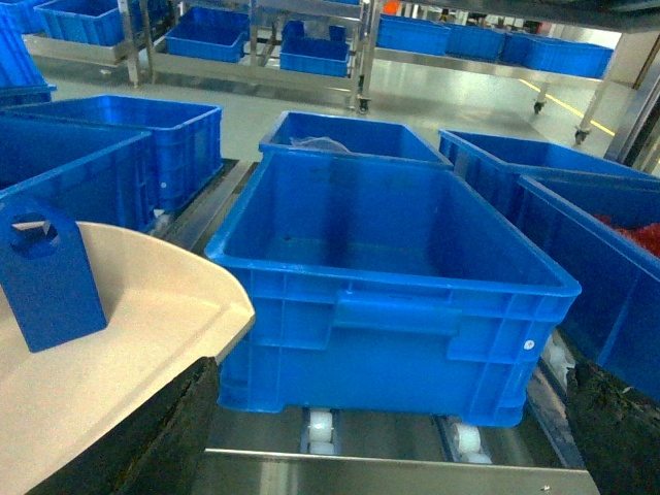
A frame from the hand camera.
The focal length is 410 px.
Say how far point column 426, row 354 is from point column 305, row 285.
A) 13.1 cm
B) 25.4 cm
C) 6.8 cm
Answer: A
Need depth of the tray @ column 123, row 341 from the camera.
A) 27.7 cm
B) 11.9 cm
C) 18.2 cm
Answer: A
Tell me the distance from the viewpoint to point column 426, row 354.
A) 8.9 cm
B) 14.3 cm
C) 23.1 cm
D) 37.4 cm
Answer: D
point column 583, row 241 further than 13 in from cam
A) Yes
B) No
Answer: A
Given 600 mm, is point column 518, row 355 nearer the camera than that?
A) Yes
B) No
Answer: A
